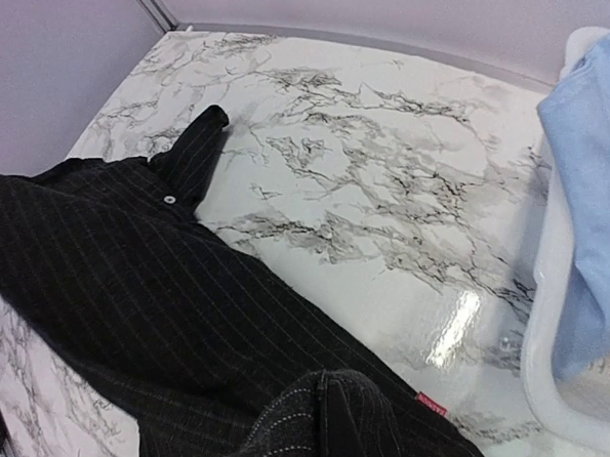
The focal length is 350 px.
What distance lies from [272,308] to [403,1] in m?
0.33

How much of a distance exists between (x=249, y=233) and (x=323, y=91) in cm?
17.3

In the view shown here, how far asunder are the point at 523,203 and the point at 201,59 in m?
0.47

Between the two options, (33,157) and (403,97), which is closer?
(403,97)

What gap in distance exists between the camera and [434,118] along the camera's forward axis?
11.93 inches

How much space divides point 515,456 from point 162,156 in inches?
16.89

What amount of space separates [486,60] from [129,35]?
629mm

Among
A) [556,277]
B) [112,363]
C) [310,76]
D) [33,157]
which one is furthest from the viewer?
[33,157]

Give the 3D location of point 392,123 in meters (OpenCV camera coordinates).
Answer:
(0.082, -0.098, 0.316)

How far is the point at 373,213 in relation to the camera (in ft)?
0.94

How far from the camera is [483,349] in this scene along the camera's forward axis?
0.22 meters

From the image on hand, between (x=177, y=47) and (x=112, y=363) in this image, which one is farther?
(x=177, y=47)

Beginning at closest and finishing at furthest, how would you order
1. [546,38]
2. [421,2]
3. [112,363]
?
[112,363]
[546,38]
[421,2]

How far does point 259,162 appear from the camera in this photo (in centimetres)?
35.1

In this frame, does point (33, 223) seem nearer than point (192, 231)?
Yes

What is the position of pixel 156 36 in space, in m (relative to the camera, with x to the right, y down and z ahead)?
(-0.307, -0.396, 0.611)

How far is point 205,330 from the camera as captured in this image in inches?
8.80

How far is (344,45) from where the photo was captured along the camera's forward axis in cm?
38.5

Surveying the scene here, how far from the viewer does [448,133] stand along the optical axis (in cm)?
29.1

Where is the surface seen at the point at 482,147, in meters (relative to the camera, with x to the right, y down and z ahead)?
(0.154, -0.070, 0.275)

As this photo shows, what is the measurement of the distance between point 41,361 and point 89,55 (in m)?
0.53

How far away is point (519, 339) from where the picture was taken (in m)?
0.21

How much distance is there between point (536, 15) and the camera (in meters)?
0.23
